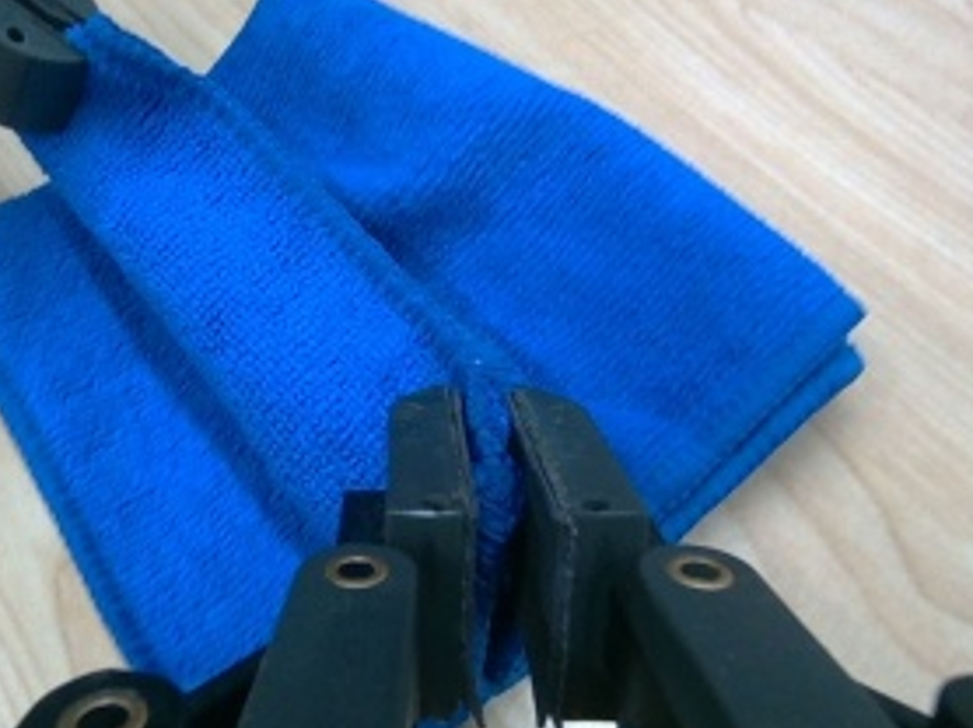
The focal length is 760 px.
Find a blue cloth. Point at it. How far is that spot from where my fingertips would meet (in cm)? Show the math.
Where the fingertips would meet: at (475, 446), depth ≈ 11.2 cm
Blue cloth: at (348, 222), depth ≈ 11.9 cm
Ahead = object depth − fingertip depth = 11.9 − 11.2 = 0.7 cm
Right of the fingertips ≈ -1.9 cm
Down from the fingertips ≈ -3.5 cm
Total distance = √(ahead² + right² + down²) = √(0.7² + (-1.9)² + (-3.5)²) = 4.0 cm
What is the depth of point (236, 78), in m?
0.17
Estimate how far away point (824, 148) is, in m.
0.19
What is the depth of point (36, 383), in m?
0.16
